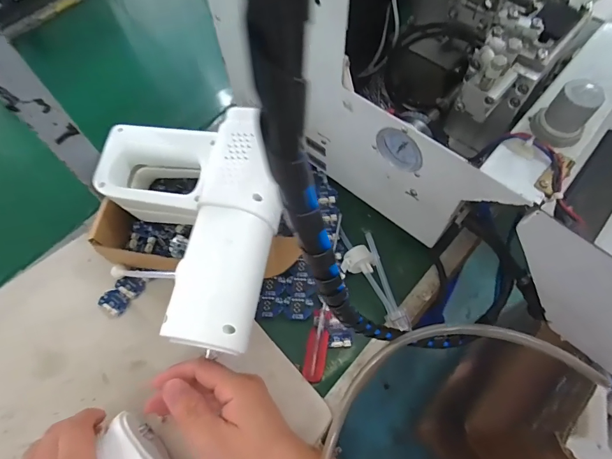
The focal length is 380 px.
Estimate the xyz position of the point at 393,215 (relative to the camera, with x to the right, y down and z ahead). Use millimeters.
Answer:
(93, -15, 410)

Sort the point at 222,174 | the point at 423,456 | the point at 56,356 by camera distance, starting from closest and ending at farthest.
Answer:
the point at 222,174
the point at 56,356
the point at 423,456

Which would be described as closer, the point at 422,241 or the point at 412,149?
the point at 412,149

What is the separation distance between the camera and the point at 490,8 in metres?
0.277

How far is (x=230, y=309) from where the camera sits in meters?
0.286

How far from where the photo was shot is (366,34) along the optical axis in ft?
1.141

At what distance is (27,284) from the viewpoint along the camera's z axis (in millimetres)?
399

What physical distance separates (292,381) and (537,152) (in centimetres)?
27.7

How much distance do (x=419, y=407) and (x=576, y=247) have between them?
0.838 meters

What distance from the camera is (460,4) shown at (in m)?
0.293

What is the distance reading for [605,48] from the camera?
329mm

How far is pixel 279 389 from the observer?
1.138ft

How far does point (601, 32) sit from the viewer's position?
0.334 metres

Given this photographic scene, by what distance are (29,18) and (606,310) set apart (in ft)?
2.910

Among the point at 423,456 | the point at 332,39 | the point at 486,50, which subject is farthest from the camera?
the point at 423,456

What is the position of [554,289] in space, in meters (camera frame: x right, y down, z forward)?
(0.203, 0.049, 0.313)

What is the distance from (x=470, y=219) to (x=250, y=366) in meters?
0.252

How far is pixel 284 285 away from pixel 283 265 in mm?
21

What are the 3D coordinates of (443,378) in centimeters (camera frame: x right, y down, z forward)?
(34.7, 37.7, 96.9)

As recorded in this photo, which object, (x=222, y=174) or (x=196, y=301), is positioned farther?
(x=222, y=174)

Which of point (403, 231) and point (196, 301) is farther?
point (403, 231)

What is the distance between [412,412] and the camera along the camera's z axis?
3.223 feet

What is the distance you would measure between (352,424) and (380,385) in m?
0.127
